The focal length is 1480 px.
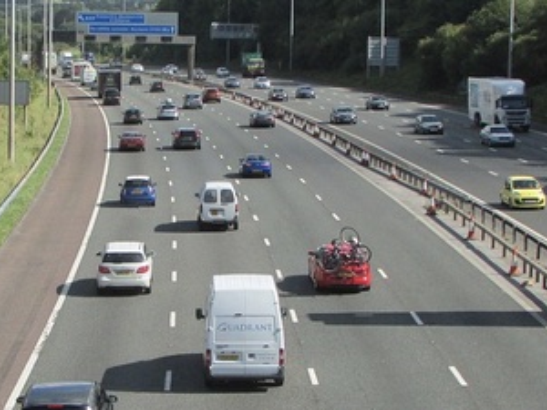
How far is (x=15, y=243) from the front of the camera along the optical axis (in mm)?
51061

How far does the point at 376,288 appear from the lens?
4315 centimetres

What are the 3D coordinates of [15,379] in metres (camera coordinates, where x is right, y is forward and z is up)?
(-5.33, 30.57, -3.62)

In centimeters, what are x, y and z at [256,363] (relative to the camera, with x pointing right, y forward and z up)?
(-34, 2945, -315)

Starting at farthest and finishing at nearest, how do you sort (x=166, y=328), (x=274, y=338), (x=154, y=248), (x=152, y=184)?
(x=152, y=184) > (x=154, y=248) > (x=166, y=328) > (x=274, y=338)

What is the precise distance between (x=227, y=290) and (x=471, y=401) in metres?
5.63

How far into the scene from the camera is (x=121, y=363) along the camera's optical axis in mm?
32632

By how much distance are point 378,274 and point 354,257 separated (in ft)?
12.8

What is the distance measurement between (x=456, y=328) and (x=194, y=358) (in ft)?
23.9

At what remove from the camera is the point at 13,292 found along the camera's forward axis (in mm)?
41697

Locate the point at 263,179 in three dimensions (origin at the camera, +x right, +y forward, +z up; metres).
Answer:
(-0.50, 73.75, 1.27)

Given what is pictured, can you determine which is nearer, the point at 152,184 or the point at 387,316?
the point at 387,316

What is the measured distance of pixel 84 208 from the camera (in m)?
61.8

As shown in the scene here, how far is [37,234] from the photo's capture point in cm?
5363

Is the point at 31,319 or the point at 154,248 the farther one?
the point at 154,248

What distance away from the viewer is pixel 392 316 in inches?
1523

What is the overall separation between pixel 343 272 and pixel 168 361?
398 inches

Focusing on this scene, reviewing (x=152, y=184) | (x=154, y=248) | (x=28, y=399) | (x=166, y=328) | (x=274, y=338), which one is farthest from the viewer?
(x=152, y=184)

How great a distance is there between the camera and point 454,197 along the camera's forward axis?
61.4 metres

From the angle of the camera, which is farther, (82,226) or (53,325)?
(82,226)

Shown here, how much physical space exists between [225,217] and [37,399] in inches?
1239

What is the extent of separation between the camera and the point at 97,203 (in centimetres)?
6370

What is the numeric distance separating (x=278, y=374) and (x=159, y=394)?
7.89ft
